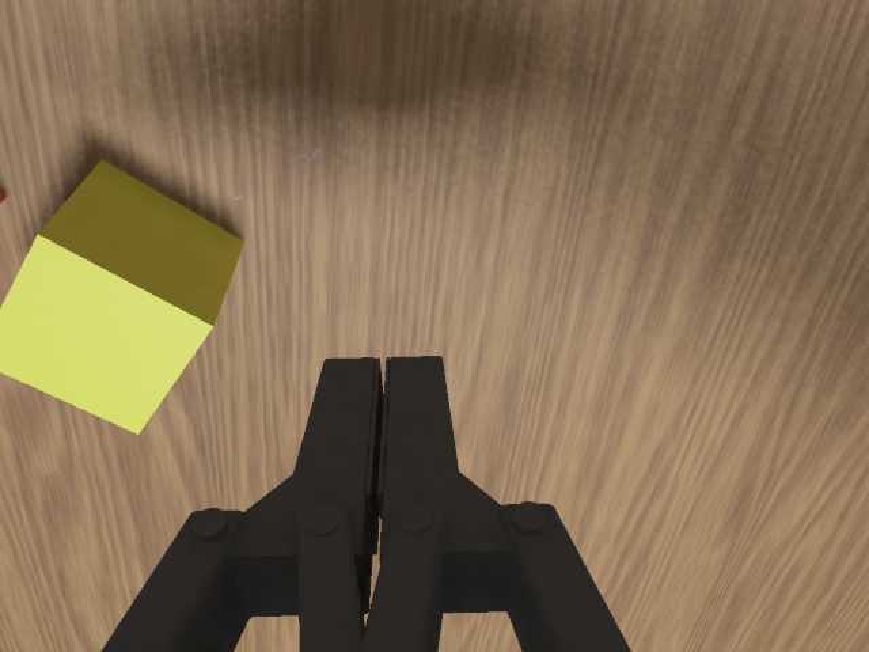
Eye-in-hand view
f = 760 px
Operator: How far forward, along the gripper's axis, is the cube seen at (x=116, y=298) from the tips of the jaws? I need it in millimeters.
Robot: Approx. 46 mm
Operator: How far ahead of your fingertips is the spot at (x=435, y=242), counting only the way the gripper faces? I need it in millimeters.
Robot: Approx. 89 mm
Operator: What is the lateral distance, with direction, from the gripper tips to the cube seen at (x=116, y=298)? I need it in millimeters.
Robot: Left: 66 mm
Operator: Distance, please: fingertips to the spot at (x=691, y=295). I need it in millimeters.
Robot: Approx. 134 mm
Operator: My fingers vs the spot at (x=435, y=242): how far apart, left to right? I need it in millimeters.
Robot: Right: 10 mm
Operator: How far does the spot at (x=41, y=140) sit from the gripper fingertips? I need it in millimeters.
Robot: Approx. 130 mm
